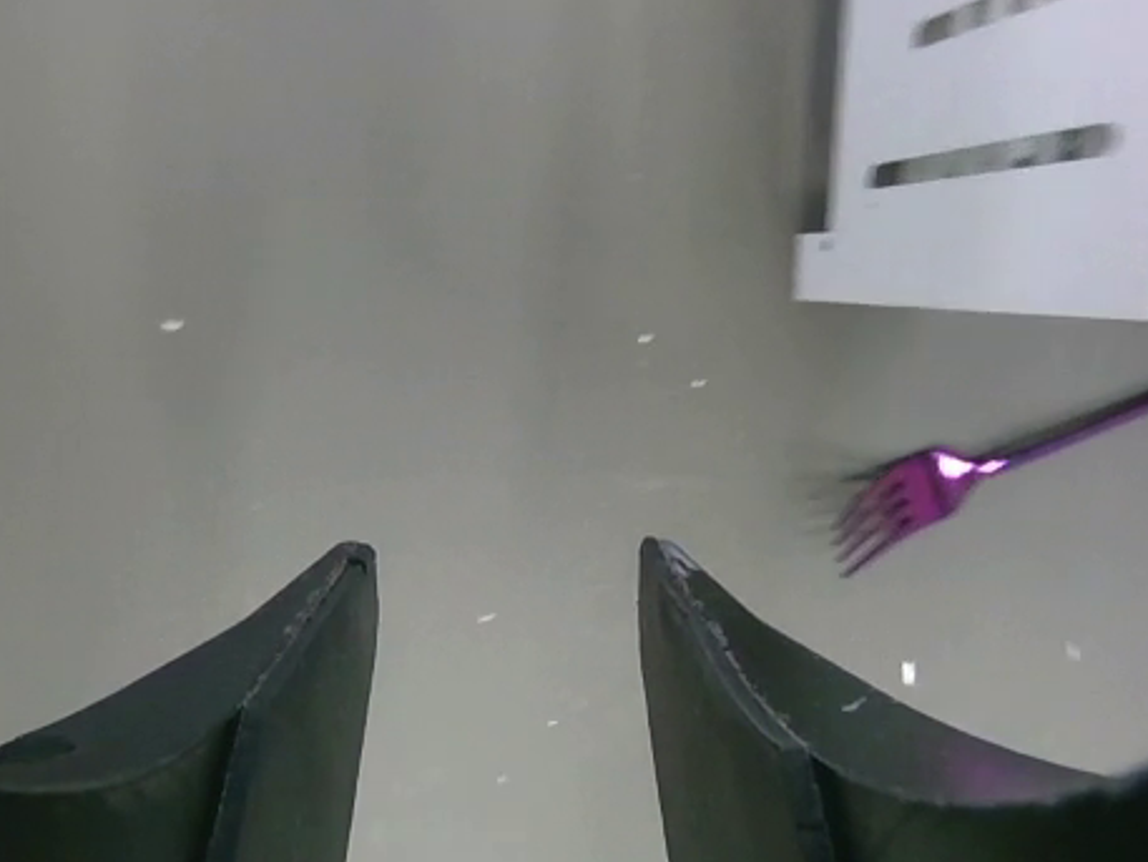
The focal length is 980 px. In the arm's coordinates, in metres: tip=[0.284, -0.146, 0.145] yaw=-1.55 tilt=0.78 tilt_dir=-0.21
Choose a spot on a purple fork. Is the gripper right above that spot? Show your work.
Purple fork: pixel (920, 488)
Where the gripper would land: (410, 458)
Offset right in the picture ≈ 0.159 m
Offset up in the picture ≈ -0.014 m
Picture right, in the arm's axes = (cos(yaw), sin(yaw)) = (cos(-1.55), sin(-1.55)) = (0.021, -1.000)
Picture up, in the arm's axes = (-sin(yaw), cos(yaw)) = (1.000, 0.021)
Move = offset right × picture right + offset up × picture up = 0.159 × (0.021, -1.000) + (-0.014) × (1.000, 0.021) = (-0.011, -0.159) m
Target = tip + move = (0.284, -0.146) + (-0.011, -0.159) = (0.273, -0.305) m
Distance to move = √((-0.011)² + (-0.159)²) = 0.159 m
Lined up (within 0.02 m)? 0.159 ≥ 0.02, so no
